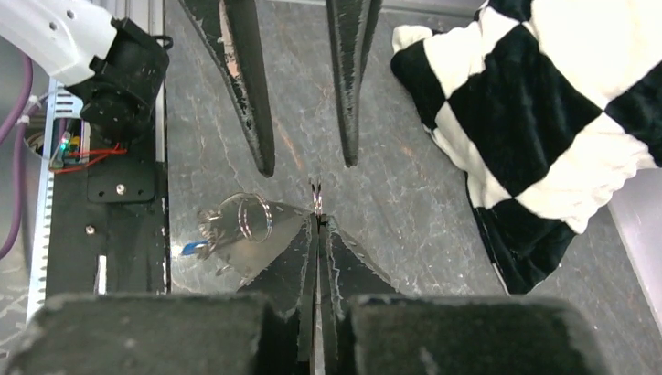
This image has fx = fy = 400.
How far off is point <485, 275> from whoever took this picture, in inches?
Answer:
approx. 21.9 in
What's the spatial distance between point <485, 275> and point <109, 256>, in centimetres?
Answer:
approx. 47.6 cm
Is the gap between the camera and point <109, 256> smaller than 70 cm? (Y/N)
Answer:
Y
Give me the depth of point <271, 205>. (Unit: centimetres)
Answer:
approx. 49.2 cm
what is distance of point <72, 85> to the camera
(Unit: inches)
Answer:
approx. 13.4 in
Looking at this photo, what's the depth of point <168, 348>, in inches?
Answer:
approx. 1.2 in
